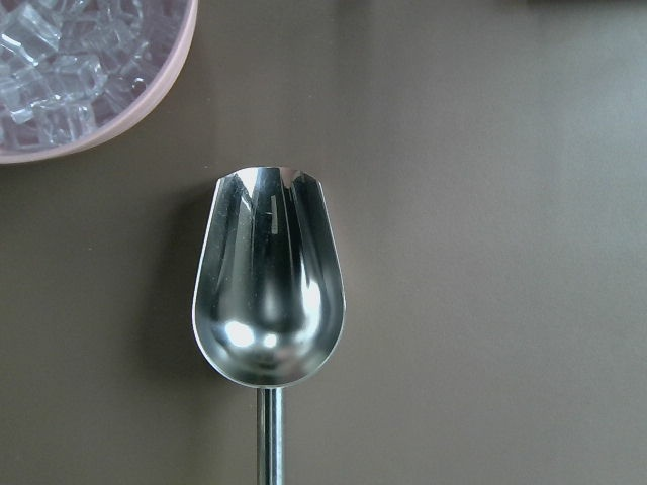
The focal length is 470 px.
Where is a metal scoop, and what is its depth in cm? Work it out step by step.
Location: (268, 298)
Edges: (193, 325), (342, 325)
Size in pixels = 342 - 193 = 149 px
True size: about 9.6 cm
Distance from the camera = focal length * true size / size in pixels = 470 * 9.6 / 149 = 30.3 cm
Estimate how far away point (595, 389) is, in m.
0.367
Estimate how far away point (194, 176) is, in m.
0.336
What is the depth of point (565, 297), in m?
0.361
